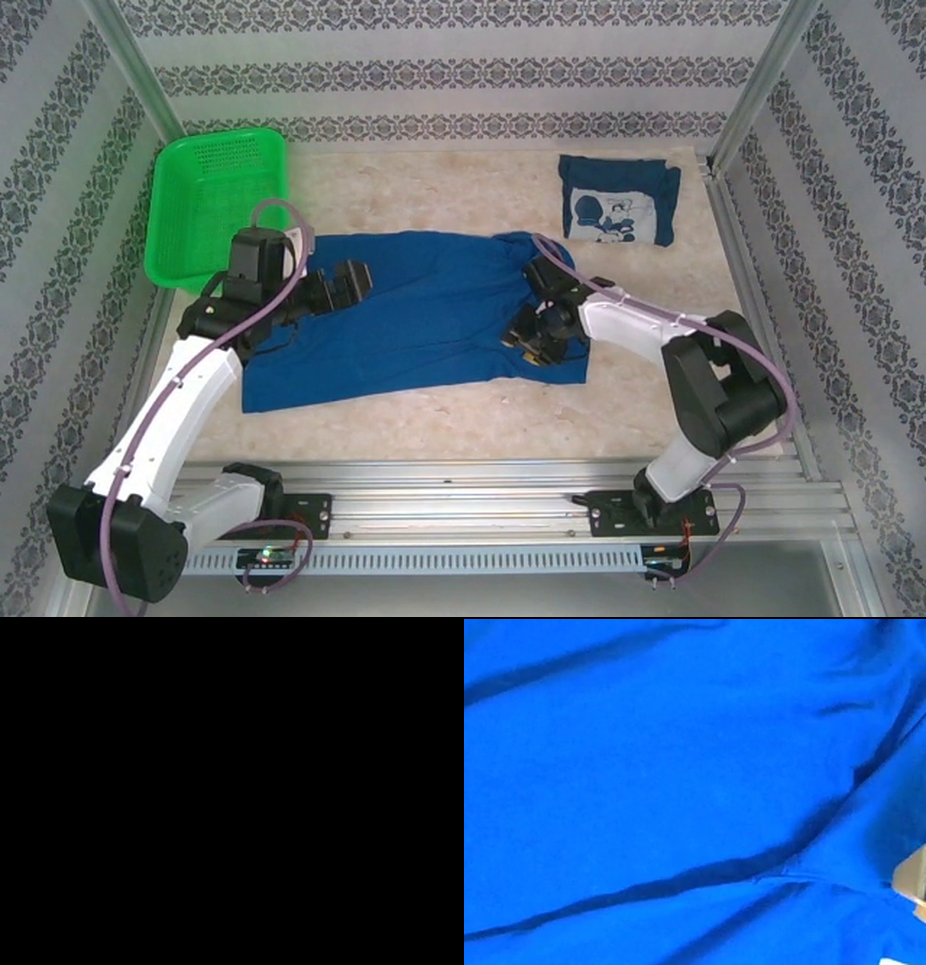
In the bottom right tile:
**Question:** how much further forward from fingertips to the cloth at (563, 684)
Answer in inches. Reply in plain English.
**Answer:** In the gripper's forward direction, the gap from the tips to the cloth at (563, 684) measures 8.6 in.

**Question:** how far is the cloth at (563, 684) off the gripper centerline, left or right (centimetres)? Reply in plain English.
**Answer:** Taken left-right from the claw, the cloth at (563, 684) is located 5.2 cm to the left.

